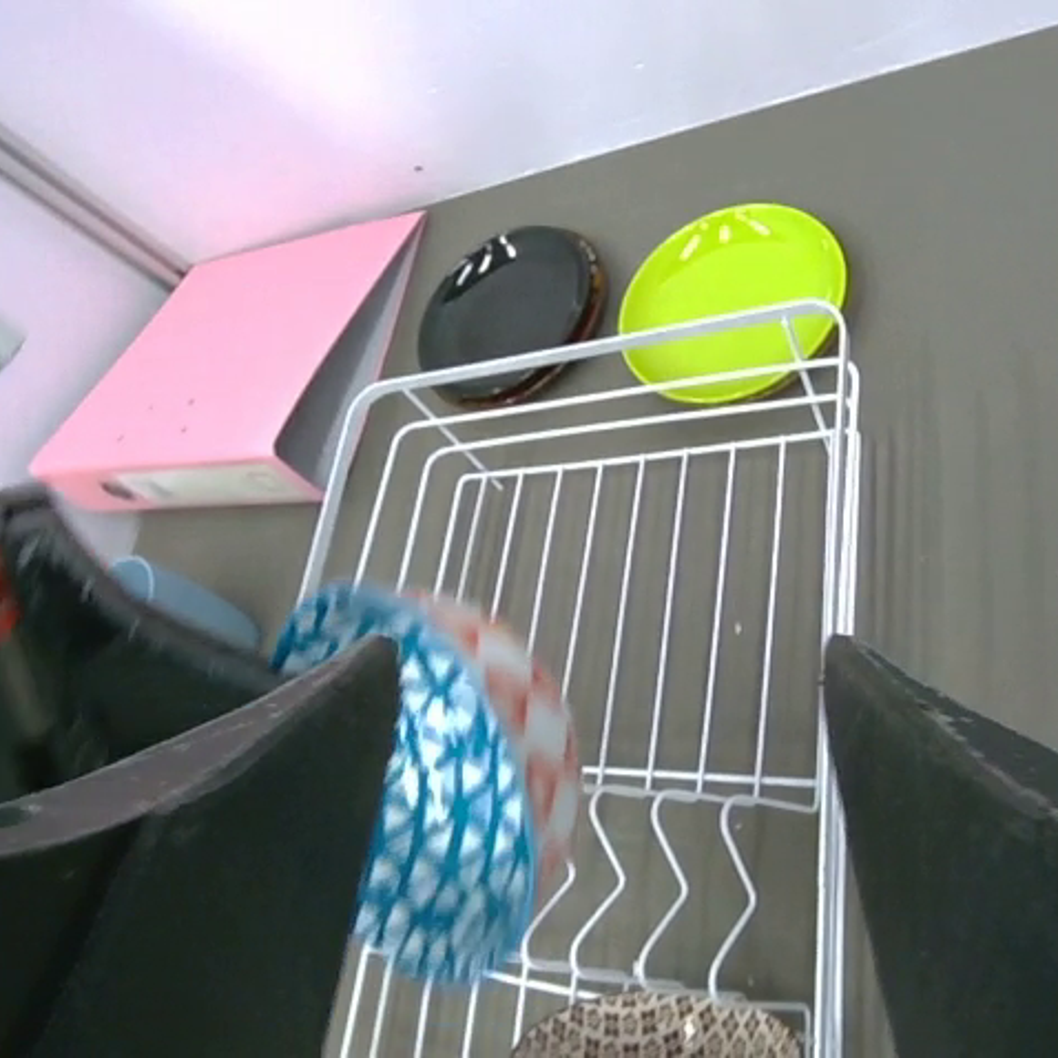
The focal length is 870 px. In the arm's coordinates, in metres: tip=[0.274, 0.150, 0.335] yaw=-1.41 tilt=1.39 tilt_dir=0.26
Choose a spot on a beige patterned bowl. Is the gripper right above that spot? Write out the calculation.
Beige patterned bowl: at (638, 1023)
Where the gripper would land: (921, 867)
Error right in the picture: about -0.132 m
Error up in the picture: about -0.065 m
Picture right, in the arm's axes = (cos(yaw), sin(yaw)) = (cos(-1.41), sin(-1.41)) = (0.160, -0.987)
Picture up, in the arm's axes = (-sin(yaw), cos(yaw)) = (0.987, 0.160)
Move = error right * picture right + error up * picture up = -0.132 * (0.160, -0.987) + (-0.065) * (0.987, 0.160) = (-0.085, 0.120) m
Goal = tip + move = (0.274, 0.150) + (-0.085, 0.120) = (0.189, 0.270) m
Distance to move = sqrt((-0.085)^2 + 0.120^2) = 0.147 m
Lined up (within 0.02 m)? 0.147 >= 0.02, so no
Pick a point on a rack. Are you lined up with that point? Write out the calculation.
Rack: at (667, 547)
Where the gripper would land: (921, 867)
Error right in the picture: about -0.122 m
Error up in the picture: about 0.190 m
Picture right, in the arm's axes = (cos(yaw), sin(yaw)) = (cos(-1.41), sin(-1.41)) = (0.160, -0.987)
Picture up, in the arm's axes = (-sin(yaw), cos(yaw)) = (0.987, 0.160)
Move = error right * picture right + error up * picture up = -0.122 * (0.160, -0.987) + 0.190 * (0.987, 0.160) = (0.168, 0.151) m
Goal = tip + move = (0.274, 0.150) + (0.168, 0.151) = (0.442, 0.301) m
Distance to move = sqrt(0.168^2 + 0.151^2) = 0.226 m
Lined up (within 0.02 m)? 0.226 >= 0.02, so no
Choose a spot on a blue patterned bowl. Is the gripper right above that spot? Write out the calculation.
Blue patterned bowl: at (445, 886)
Where the gripper would land: (921, 867)
Error right in the picture: about -0.082 m
Error up in the picture: about -0.028 m
Picture right, in the arm's axes = (cos(yaw), sin(yaw)) = (cos(-1.41), sin(-1.41)) = (0.160, -0.987)
Picture up, in the arm's axes = (-sin(yaw), cos(yaw)) = (0.987, 0.160)
Move = error right * picture right + error up * picture up = -0.082 * (0.160, -0.987) + (-0.028) * (0.987, 0.160) = (-0.041, 0.076) m
Goal = tip + move = (0.274, 0.150) + (-0.041, 0.076) = (0.233, 0.226) m
Distance to move = sqrt((-0.041)^2 + 0.076^2) = 0.086 m
Lined up (within 0.02 m)? 0.086 >= 0.02, so no
